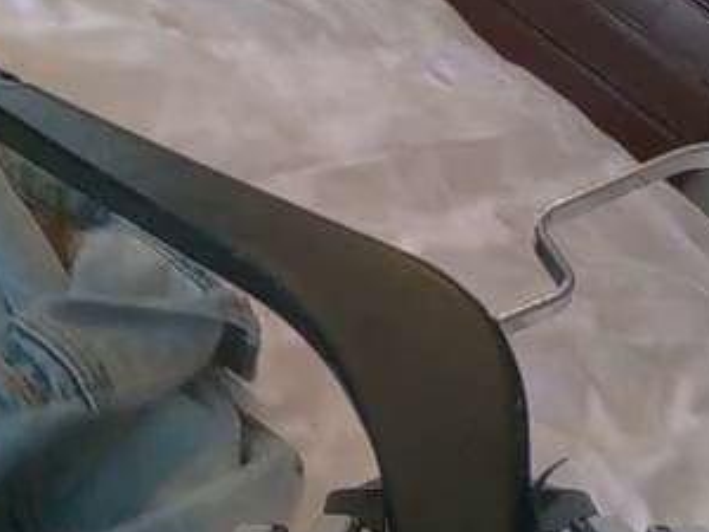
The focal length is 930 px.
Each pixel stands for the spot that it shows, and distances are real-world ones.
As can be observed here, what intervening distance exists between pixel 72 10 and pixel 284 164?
0.226 m

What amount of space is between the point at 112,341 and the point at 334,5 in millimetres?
997

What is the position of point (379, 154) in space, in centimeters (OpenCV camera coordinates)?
(2.6, -11.0, 92.6)

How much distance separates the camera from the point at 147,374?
400 mm

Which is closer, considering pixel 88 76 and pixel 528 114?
pixel 88 76

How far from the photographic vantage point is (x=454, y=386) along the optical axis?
8.13 inches

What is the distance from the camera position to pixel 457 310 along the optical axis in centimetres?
21.6

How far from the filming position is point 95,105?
2.365 ft

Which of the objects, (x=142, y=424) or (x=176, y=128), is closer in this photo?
(x=142, y=424)

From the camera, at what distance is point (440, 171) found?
1.004 metres

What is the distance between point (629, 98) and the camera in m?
2.993

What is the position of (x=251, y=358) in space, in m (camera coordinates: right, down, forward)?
(-0.054, 0.049, 0.499)

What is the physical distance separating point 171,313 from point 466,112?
2.864 ft

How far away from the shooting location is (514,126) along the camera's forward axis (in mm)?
1300

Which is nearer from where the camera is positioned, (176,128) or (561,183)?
(176,128)

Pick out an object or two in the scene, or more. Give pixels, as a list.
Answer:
- clothes hanger (291, 280)

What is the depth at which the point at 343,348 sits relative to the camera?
20.5 cm

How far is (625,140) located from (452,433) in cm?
299.0
